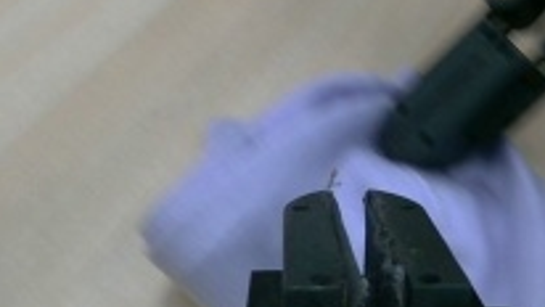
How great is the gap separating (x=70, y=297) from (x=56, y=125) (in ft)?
0.171

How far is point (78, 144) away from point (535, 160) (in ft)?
0.447

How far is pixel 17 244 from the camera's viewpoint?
5.68 inches

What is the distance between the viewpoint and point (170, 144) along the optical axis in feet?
0.544

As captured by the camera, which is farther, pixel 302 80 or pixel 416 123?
pixel 302 80

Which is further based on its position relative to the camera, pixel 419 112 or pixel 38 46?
pixel 38 46

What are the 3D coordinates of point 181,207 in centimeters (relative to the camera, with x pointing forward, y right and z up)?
(12.0, -1.9, -1.1)

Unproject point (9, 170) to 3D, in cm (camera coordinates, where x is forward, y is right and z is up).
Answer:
(15.6, -7.0, -0.5)

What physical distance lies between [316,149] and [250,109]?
45mm

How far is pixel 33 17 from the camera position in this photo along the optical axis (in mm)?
189

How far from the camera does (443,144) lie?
0.133 metres

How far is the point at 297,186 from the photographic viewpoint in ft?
0.427

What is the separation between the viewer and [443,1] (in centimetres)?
21.4

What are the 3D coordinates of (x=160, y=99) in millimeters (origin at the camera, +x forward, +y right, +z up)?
(175, -33, 16)

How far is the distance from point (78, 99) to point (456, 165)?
108 mm

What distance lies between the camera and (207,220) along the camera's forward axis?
120 mm

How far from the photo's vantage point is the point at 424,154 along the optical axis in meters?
0.134

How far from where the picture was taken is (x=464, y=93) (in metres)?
0.131

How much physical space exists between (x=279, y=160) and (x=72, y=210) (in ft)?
0.189

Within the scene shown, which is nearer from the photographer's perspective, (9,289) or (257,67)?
(9,289)

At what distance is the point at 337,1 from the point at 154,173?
94 millimetres
